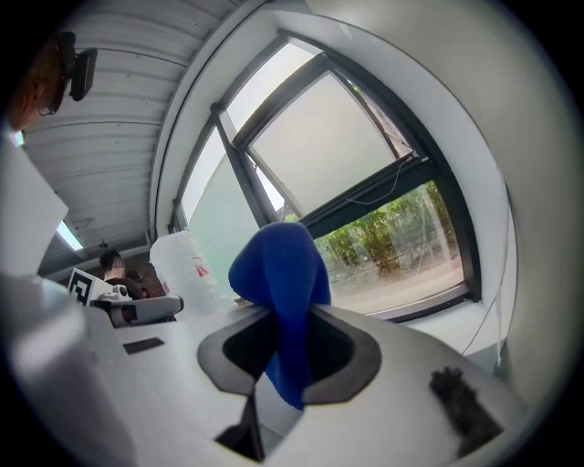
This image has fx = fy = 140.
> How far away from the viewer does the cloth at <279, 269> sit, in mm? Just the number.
96
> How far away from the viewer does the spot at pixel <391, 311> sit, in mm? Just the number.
626
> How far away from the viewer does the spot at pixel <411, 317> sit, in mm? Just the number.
511
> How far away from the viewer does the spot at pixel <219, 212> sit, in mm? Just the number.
1268
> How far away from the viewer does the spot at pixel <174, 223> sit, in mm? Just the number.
2263
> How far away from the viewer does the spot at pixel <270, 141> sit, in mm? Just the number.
893
